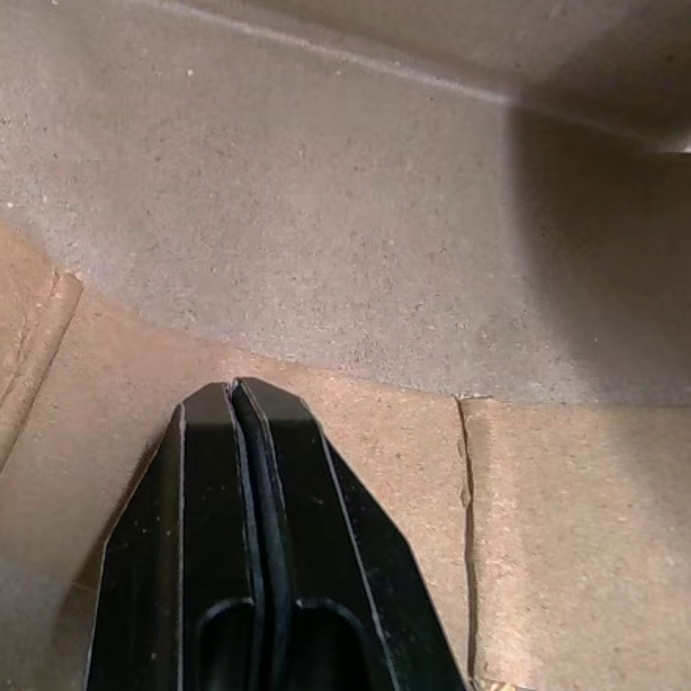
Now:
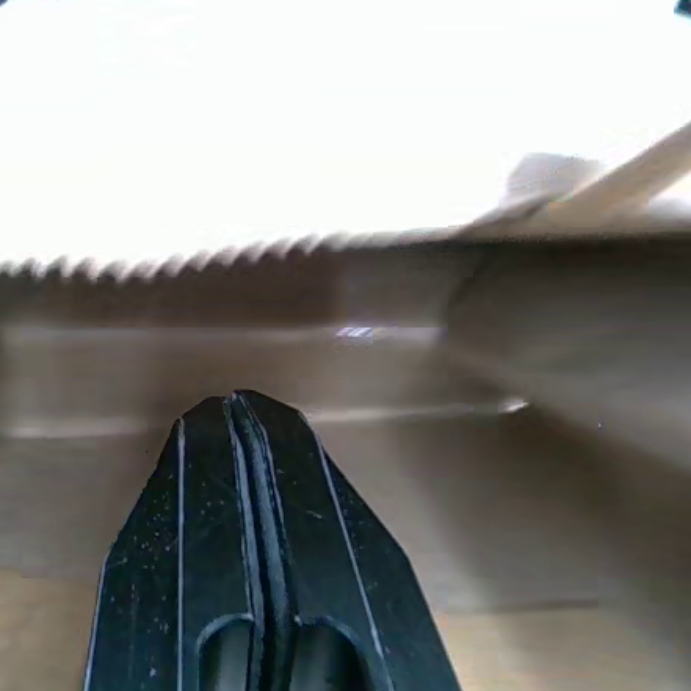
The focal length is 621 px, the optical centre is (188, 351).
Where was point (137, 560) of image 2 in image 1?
on the gripper
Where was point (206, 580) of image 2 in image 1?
on the gripper
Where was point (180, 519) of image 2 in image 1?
on the gripper
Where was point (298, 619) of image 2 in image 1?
on the gripper
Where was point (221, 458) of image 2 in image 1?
on the gripper
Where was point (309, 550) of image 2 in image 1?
on the gripper
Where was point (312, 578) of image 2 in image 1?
on the gripper
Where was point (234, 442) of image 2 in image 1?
on the gripper
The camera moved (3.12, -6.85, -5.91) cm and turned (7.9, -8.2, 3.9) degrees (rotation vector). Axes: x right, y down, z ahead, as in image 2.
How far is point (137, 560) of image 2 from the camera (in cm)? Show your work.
Match in image 1: it moves with the camera, so can't triangulate
Depth ≈ 6.4 cm
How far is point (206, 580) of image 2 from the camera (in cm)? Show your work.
Match in image 1: it moves with the camera, so can't triangulate
Depth ≈ 6.0 cm
